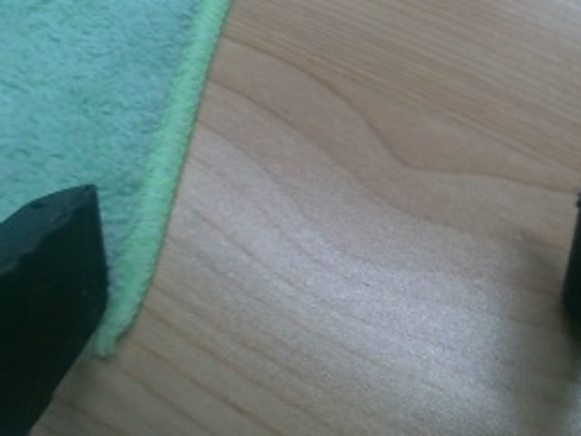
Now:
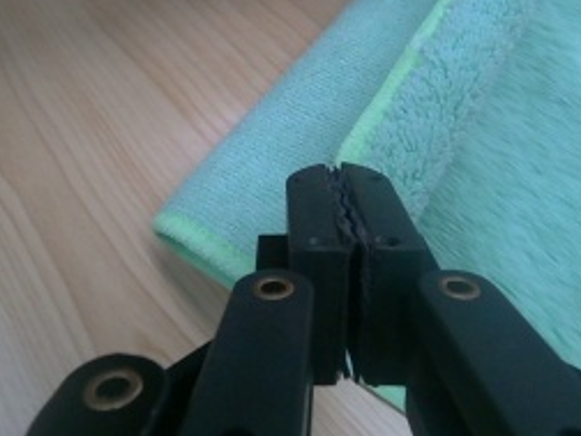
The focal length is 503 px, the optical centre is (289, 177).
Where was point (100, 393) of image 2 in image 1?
on the gripper
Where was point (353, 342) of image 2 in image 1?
on the gripper
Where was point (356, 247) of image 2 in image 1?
on the gripper
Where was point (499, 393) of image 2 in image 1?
on the gripper
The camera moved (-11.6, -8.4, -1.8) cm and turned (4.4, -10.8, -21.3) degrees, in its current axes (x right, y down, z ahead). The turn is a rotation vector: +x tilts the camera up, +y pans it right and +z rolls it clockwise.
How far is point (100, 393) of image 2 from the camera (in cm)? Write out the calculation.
In image 1: it moves with the camera, so can't triangulate
Depth ≈ 5.5 cm
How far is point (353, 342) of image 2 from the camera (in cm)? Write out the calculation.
In image 1: it moves with the camera, so can't triangulate
Depth ≈ 7.9 cm
